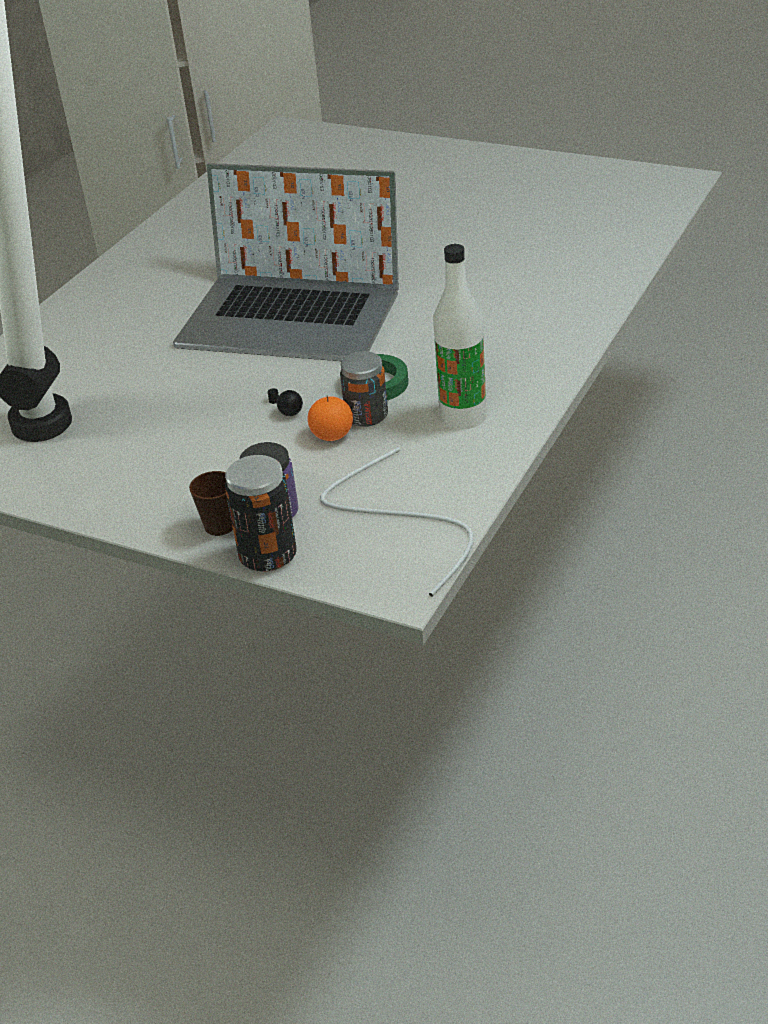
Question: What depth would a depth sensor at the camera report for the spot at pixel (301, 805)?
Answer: 2.54m.

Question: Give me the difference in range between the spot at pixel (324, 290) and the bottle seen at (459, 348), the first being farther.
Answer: 0.46m.

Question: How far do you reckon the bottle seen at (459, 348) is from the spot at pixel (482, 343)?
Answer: 0.04m.

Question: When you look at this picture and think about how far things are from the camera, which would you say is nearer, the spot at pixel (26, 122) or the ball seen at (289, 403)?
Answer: The ball seen at (289, 403).

